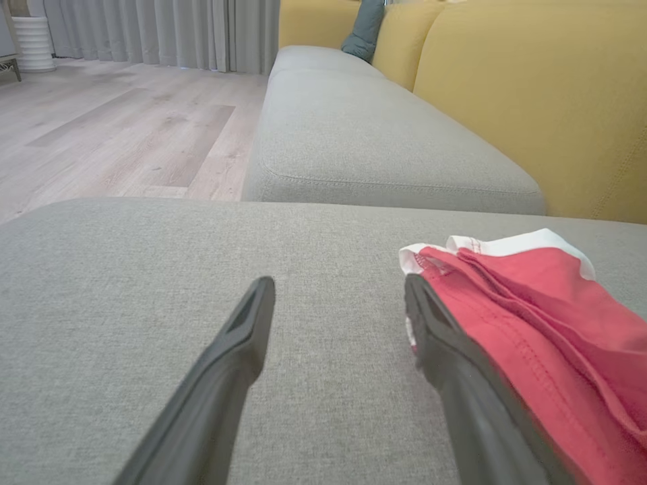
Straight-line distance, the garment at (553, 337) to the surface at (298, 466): 13.4 cm.
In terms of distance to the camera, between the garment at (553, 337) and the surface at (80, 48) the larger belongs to the surface at (80, 48).
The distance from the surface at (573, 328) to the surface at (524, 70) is 82.8 cm.
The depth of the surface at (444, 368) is 7.6 cm.
